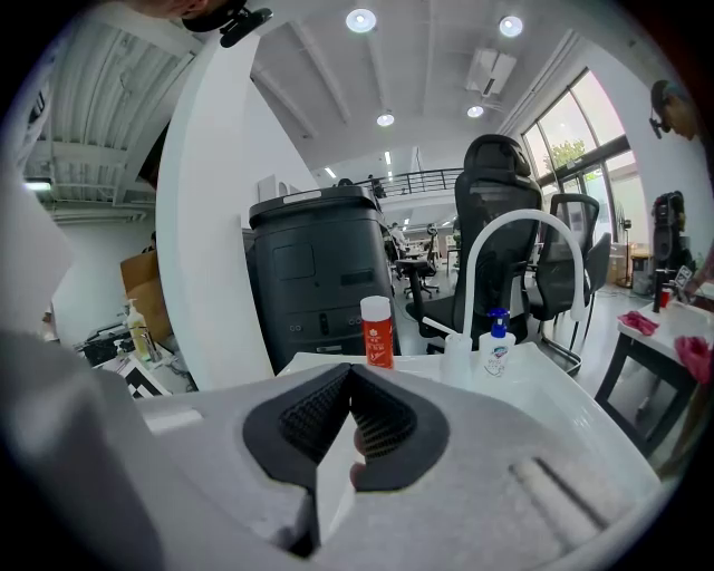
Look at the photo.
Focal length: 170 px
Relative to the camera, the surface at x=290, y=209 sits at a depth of 0.529 m.
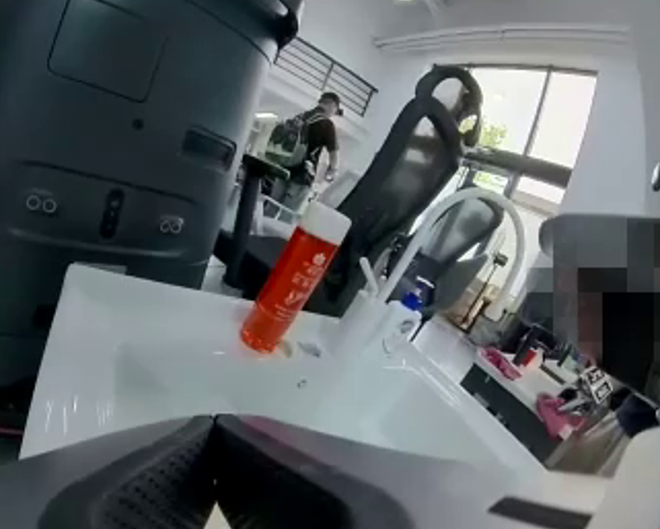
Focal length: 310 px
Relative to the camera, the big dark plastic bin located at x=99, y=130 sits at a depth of 0.344 m.
